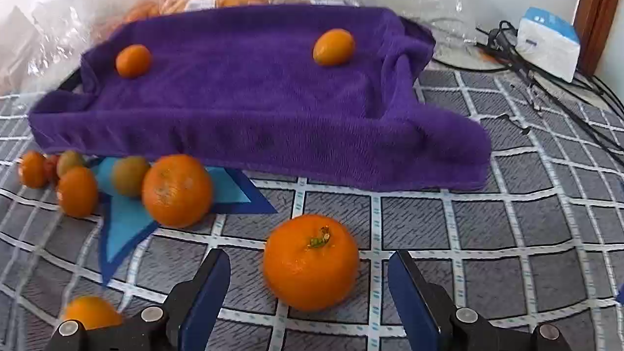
The real width of the large tangerine at x=311, y=261 is roughly 39 mm.
The estimated distance from the large tangerine at x=311, y=261 to the purple towel at x=253, y=99 is 152 mm.
distance from the white charger box at x=548, y=41 to the smaller oval orange fruit at x=333, y=47 is roughly 278 mm
